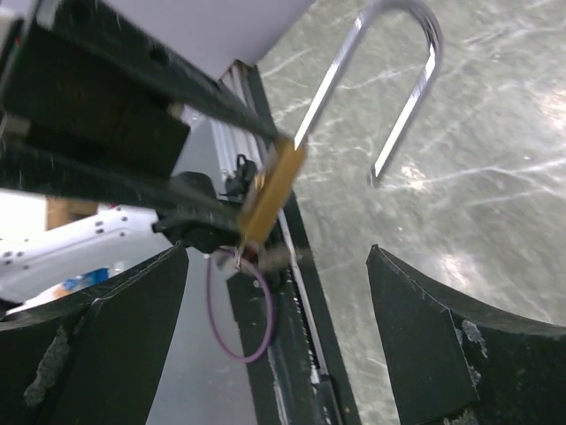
Would you say the blurred key at (276, 258) is less than 0.1 m from the gripper's fingertips?
(a) Yes
(b) No
Answer:
(b) No
